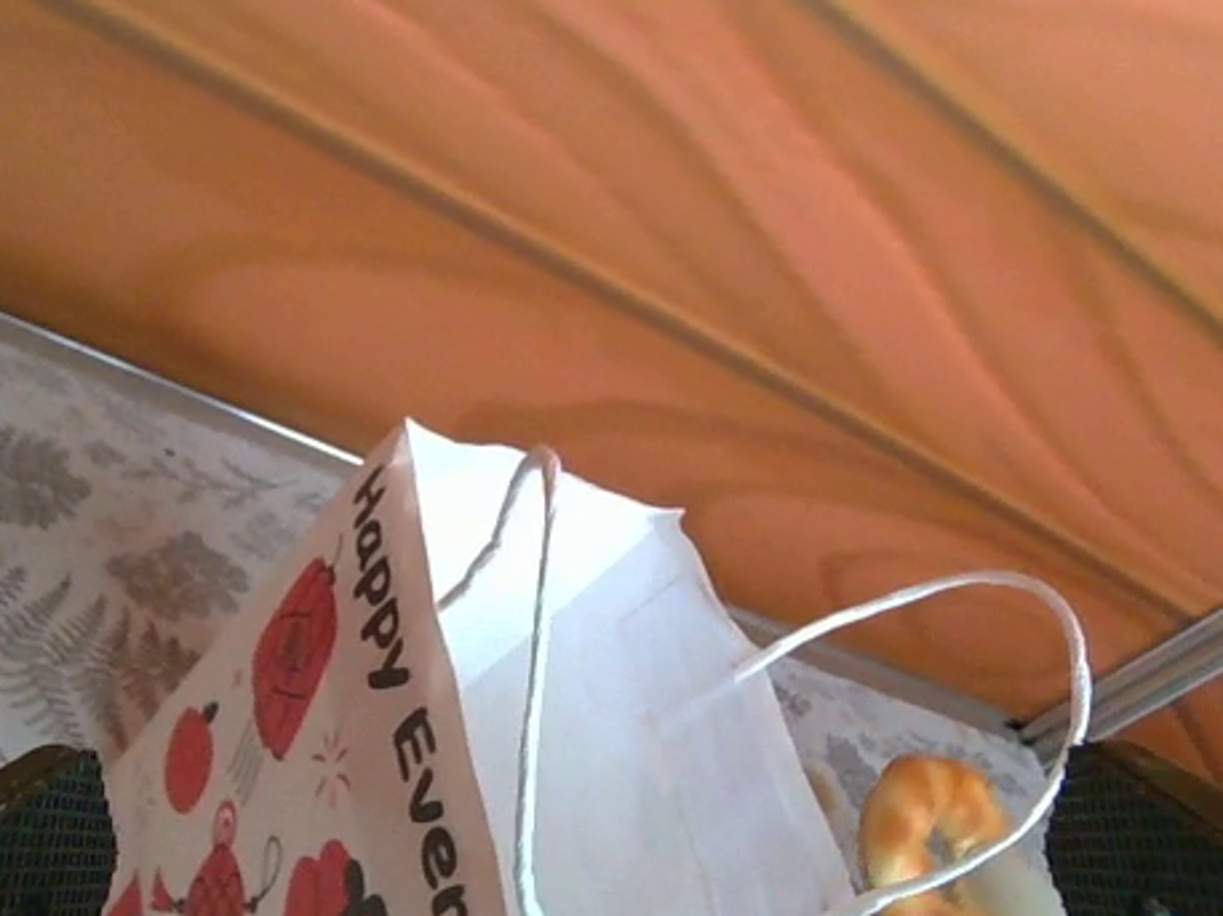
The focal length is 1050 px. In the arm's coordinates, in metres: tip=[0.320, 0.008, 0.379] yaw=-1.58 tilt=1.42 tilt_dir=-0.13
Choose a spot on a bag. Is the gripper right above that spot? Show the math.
Bag: at (473, 813)
Going straight down, the gripper lands: below the picture
Gap right in the picture ≈ 0.050 m
Gap up in the picture ≈ 0.071 m
Picture right, in the arm's axes = (cos(yaw), sin(yaw)) = (cos(-1.58), sin(-1.58)) = (-0.009, -1.000)
Picture up, in the arm's axes = (-sin(yaw), cos(yaw)) = (1.000, -0.009)
Move = gap right * picture right + gap up * picture up = 0.050 * (-0.009, -1.000) + 0.071 * (1.000, -0.009) = (0.071, -0.051) m
Goal = tip + move = (0.320, 0.008) + (0.071, -0.051) = (0.391, -0.043) m
Distance to move = sqrt(0.071^2 + (-0.051)^2) = 0.087 m
Lined up (within 0.02 m)? 0.087 >= 0.02, so no
